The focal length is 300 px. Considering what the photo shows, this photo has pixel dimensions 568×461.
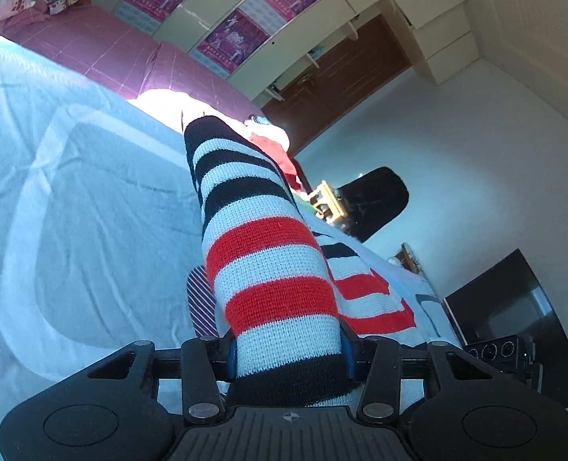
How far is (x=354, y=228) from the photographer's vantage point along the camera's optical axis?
280.0 centimetres

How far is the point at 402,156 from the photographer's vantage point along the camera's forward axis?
2853mm

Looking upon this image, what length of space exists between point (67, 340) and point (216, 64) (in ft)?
8.32

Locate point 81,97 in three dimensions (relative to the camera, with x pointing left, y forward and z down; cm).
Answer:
(20.6, 23.0, -14.0)

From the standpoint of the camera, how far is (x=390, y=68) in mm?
3016

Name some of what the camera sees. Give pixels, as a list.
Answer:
- striped knit garment (268, 257)

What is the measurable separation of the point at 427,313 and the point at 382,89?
3250 millimetres

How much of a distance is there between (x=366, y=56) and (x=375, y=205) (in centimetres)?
173.9

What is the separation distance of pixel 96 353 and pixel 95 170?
0.489 feet

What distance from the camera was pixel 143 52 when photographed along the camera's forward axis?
46.52 inches

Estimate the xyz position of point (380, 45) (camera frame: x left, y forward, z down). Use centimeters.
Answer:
(-104.1, 274.2, -210.0)

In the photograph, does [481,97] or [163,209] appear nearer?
[163,209]

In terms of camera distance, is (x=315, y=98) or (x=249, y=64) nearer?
(x=249, y=64)

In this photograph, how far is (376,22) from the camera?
2.50m

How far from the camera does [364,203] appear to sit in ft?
9.14

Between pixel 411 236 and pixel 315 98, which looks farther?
pixel 315 98

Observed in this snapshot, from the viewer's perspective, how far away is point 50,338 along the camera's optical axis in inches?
4.45

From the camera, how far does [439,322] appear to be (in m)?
0.83
